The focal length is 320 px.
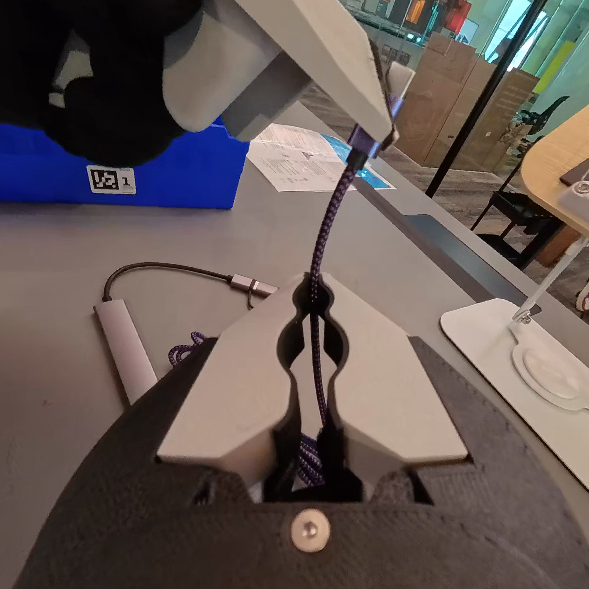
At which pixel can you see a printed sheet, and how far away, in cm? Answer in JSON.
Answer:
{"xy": [304, 165], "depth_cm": 60.5}

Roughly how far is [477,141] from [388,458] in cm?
413.9

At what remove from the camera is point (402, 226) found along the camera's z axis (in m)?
0.54

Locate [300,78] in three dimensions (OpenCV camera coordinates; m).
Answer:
(0.003, -0.078, 0.121)

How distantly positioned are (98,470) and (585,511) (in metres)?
0.36

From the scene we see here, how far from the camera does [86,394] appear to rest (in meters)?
0.22

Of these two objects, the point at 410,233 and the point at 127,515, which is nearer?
the point at 127,515

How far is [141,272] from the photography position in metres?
0.31

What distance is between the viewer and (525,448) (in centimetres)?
6.1

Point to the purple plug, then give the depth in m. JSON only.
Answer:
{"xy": [365, 142], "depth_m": 0.101}

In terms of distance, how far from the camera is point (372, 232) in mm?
490

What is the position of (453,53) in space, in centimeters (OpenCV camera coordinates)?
(137.3, -204.0, 275.7)

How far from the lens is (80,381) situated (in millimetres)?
226

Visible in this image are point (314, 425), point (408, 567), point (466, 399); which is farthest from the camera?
point (314, 425)

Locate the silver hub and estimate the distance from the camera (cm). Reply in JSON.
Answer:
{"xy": [124, 351], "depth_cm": 24.5}

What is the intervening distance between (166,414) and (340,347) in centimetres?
5.0

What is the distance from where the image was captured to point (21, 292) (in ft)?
0.87

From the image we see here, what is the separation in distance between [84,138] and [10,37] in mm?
42

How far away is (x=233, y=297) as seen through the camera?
12.56 inches
